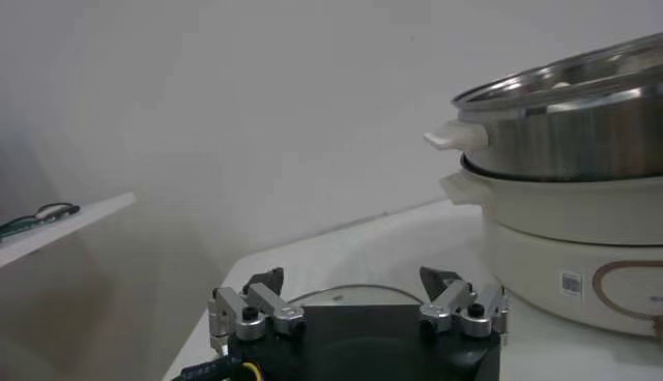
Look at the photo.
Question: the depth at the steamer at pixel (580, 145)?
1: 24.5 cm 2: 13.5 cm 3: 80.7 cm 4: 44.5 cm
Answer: 1

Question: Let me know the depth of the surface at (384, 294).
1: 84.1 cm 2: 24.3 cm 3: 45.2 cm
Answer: 3

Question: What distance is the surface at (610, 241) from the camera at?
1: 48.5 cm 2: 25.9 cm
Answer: 2

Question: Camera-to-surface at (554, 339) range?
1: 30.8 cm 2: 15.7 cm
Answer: 1

